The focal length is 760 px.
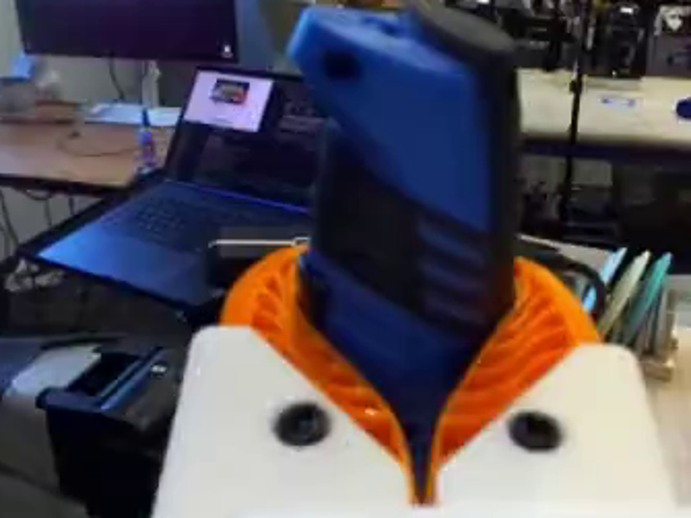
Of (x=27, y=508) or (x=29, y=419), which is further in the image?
(x=27, y=508)

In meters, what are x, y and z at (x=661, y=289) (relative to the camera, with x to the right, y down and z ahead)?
(0.320, 0.032, 0.745)

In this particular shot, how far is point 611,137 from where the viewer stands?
6.997 ft

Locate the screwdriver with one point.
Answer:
[403, 199]

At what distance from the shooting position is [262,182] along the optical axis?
116.6 cm

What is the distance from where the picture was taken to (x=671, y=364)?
2.498ft

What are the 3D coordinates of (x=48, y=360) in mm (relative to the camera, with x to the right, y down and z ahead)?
(-154, 52, 411)

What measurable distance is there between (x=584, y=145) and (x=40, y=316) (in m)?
1.573

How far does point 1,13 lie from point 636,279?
2.602 m

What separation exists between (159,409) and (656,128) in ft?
7.064

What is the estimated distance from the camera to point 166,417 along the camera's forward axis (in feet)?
1.243

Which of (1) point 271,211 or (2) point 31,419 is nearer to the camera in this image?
(2) point 31,419

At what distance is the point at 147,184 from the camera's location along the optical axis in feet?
3.998

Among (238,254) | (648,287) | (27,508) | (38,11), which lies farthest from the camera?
(38,11)

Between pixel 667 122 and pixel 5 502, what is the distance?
2.260 m

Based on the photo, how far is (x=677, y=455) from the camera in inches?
25.66

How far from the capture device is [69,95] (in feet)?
8.313

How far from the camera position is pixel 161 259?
1.021 meters
